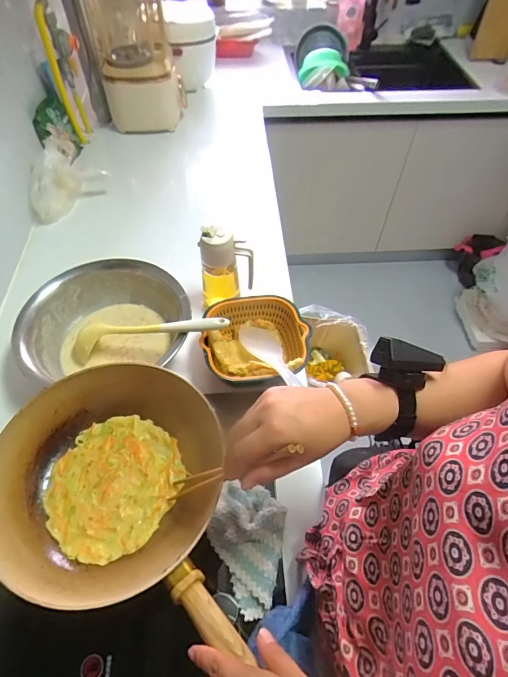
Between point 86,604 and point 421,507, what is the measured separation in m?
0.339

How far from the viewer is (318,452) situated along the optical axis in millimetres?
377

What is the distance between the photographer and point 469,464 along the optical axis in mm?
297

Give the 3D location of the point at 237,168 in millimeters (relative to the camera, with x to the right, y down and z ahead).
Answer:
(-61, -627, 1475)

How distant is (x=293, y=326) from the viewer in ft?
2.378

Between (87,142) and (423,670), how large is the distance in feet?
4.391

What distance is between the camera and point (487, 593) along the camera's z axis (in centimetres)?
25.2

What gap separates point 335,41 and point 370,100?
0.418 m

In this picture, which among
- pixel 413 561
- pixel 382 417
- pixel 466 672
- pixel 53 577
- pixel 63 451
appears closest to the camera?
pixel 466 672

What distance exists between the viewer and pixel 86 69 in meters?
1.065

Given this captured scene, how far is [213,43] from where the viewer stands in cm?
129.1

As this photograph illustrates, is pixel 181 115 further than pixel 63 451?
Yes

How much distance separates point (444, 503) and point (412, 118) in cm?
170.1

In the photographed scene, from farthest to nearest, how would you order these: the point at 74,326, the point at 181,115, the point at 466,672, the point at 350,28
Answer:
1. the point at 350,28
2. the point at 181,115
3. the point at 74,326
4. the point at 466,672

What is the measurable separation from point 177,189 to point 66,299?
0.811 meters

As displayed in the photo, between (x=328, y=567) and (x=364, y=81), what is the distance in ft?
5.862

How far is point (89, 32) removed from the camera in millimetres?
1013

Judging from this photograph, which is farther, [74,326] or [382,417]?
[74,326]

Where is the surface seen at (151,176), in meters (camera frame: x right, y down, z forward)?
(-0.343, -0.543, 1.341)

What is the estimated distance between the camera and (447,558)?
0.279 m

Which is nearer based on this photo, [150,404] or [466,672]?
[466,672]

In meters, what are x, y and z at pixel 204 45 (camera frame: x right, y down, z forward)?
(-0.158, -0.933, 1.270)

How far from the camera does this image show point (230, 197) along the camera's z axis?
60.54 inches
